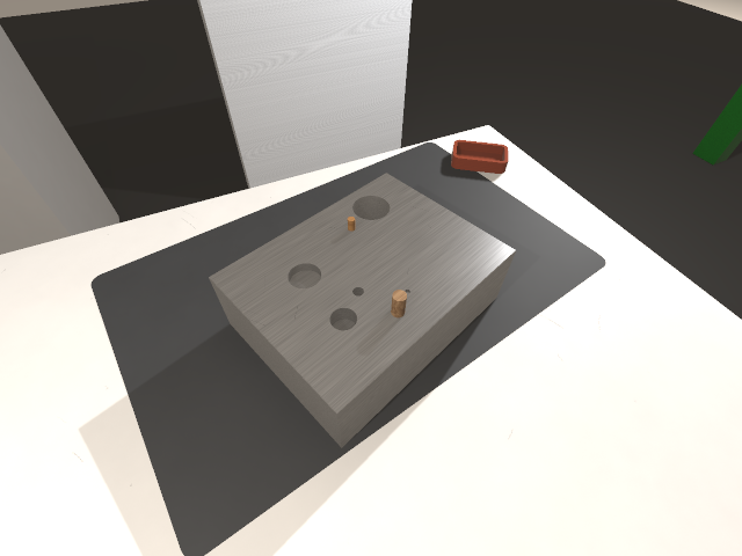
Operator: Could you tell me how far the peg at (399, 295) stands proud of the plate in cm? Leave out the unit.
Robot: 2.1
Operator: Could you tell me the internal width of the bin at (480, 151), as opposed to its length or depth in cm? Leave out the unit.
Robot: 3.7
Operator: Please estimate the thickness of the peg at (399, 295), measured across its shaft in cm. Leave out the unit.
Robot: 1.1
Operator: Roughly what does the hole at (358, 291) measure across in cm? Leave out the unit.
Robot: 0.9
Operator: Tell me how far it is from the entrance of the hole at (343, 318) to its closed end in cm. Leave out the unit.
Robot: 1.6
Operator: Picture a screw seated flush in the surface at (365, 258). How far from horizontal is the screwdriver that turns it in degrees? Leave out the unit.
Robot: 90
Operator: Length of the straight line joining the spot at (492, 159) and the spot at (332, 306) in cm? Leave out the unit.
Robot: 37.0
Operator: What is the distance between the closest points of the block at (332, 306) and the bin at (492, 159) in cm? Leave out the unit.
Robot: 14.9
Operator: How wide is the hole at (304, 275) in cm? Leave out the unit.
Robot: 2.8
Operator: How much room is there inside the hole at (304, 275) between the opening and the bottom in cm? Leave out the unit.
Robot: 0.9
